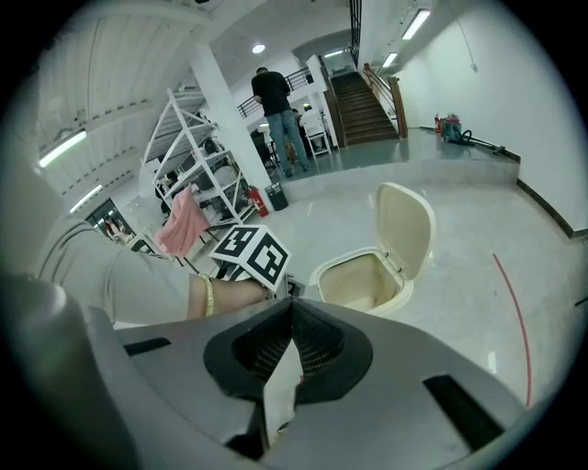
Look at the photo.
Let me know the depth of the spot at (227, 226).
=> About 7.0ft.
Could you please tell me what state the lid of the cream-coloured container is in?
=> The lid is open, standing up on its hinge.
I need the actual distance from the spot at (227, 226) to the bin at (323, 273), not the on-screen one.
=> That's roughly 6.8ft.
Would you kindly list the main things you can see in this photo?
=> In view are a cream container with a lid, a cube with black and white markers, a person's arm, a standing person, a white rack, a pink cloth, a fire extinguisher, a staircase and a red line on the floor.
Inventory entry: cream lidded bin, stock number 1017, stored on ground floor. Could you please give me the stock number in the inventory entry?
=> Stock number 1017.
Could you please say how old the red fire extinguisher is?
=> I'm afraid the photo can't show how old the fire extinguisher is.
